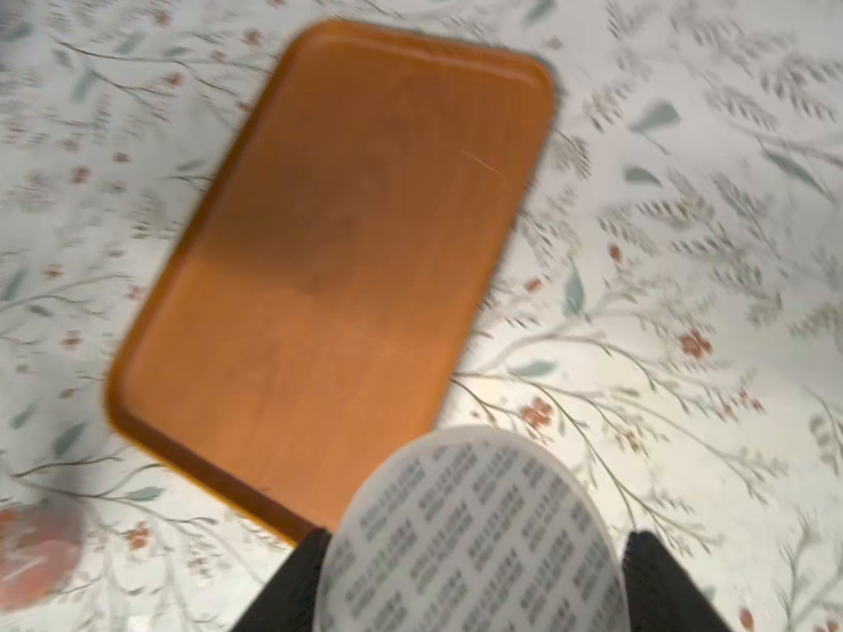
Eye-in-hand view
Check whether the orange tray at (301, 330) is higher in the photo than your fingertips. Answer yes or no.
Yes
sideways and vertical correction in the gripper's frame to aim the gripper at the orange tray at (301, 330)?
Left: 11.9 cm / down: 8.3 cm
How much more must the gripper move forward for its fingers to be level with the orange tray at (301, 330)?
20.6 cm
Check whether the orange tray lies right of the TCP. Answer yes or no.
No
